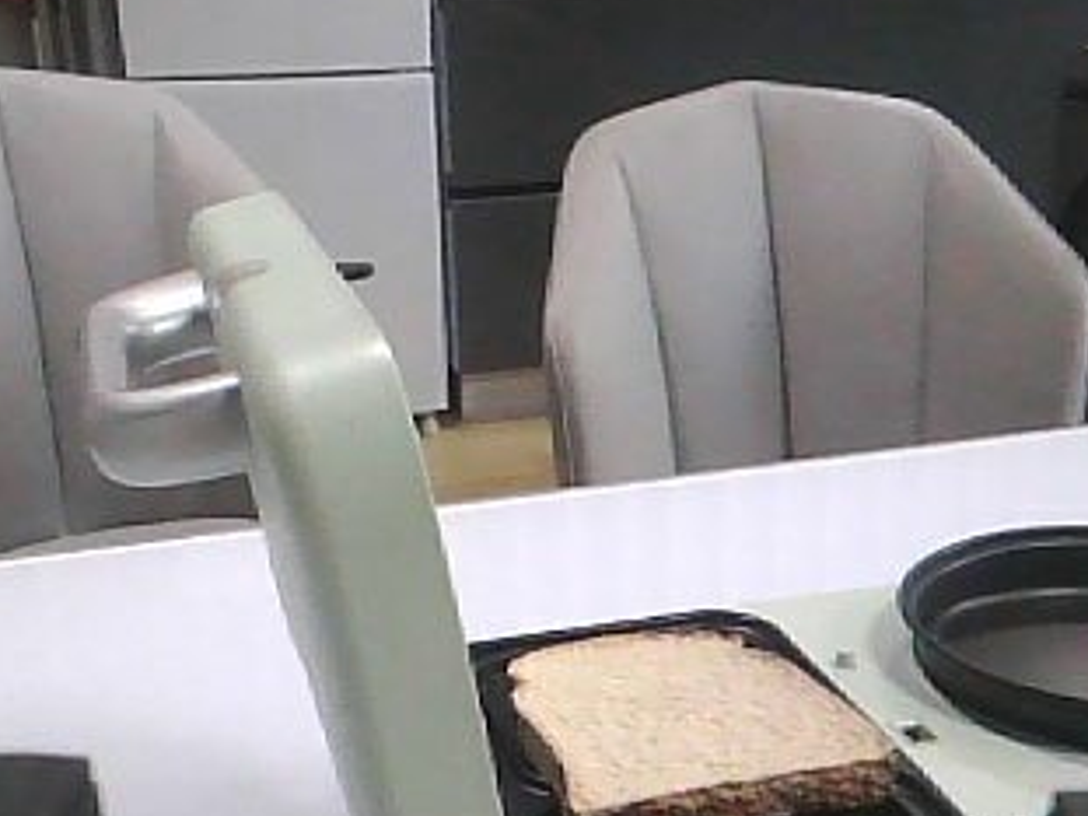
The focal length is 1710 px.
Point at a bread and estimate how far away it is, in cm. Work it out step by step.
Pixel: (662, 733)
Opposite edges: (529, 750), (855, 709)
Span in pixels = sqrt((855 - 529)**2 + (750 - 709)**2) = 329 px
Actual span ~ 10.8 cm
Depth = focal length * actual span / span in pixels = 1710 * 10.8 / 329 = 56.1 cm
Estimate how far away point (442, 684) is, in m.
0.377
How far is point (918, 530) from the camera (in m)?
0.918
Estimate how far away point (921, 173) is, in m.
1.495
